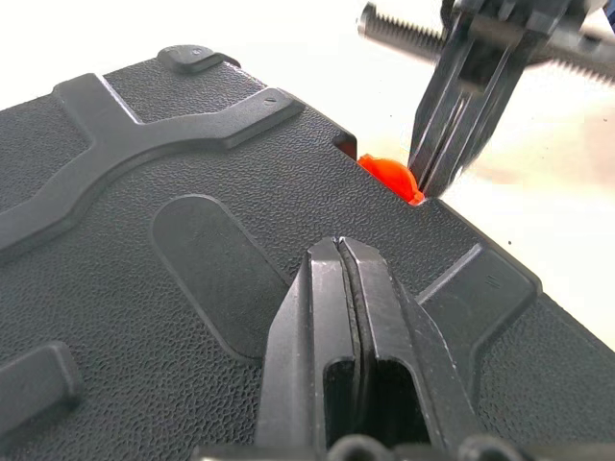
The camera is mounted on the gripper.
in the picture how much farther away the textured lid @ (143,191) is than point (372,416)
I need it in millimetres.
65
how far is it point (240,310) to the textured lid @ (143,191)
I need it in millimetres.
57
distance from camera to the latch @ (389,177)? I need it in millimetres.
137
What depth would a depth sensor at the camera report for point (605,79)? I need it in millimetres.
130
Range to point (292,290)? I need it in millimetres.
75
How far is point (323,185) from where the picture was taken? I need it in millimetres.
130
